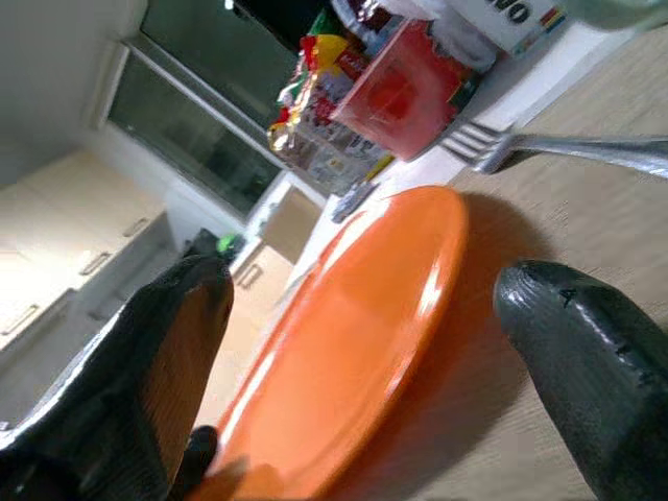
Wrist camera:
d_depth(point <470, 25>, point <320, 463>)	15.9 centimeters
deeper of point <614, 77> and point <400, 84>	point <400, 84>
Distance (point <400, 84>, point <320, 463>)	28.9 centimeters
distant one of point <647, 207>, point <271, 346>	point <271, 346>
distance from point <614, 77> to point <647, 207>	9.0 centimeters
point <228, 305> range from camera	9.8 centimeters
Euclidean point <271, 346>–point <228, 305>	23.9 centimeters
